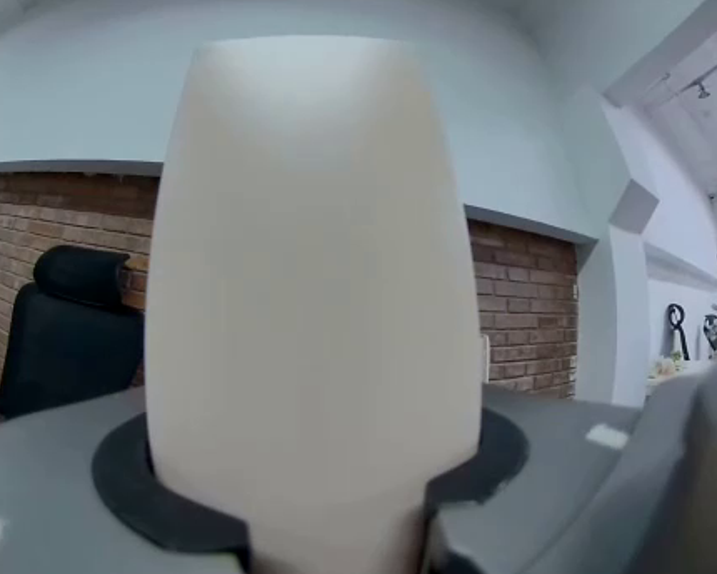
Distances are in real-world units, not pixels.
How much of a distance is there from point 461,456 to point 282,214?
0.078 metres

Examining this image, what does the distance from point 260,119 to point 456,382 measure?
0.086 metres

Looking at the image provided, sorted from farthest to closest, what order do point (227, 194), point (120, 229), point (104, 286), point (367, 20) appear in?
point (367, 20) > point (120, 229) > point (104, 286) > point (227, 194)

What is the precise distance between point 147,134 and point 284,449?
2.924 ft

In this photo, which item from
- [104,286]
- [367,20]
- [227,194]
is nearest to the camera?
[227,194]

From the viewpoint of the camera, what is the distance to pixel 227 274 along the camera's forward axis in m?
0.053

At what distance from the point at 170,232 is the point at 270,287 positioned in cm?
3.0

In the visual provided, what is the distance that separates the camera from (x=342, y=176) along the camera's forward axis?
59mm

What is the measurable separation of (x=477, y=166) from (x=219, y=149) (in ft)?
2.967

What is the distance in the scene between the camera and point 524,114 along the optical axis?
87.3 centimetres

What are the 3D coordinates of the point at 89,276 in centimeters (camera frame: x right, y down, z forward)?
(-70.6, 0.0, 44.6)

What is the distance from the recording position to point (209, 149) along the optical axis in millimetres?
54

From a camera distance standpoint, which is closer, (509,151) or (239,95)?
(239,95)

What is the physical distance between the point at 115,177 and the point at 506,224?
4.622 feet

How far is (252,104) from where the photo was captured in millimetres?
56

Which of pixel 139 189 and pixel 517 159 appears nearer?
pixel 139 189

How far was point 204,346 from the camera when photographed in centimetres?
5.2

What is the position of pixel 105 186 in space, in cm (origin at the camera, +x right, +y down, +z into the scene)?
(-87.5, -32.7, 56.7)

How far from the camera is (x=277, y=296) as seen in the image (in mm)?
55

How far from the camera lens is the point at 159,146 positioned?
510 millimetres

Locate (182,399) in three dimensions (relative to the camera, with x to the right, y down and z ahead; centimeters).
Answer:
(-4.1, 2.9, 5.0)

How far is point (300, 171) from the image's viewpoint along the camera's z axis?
57mm

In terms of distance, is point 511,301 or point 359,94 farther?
point 511,301
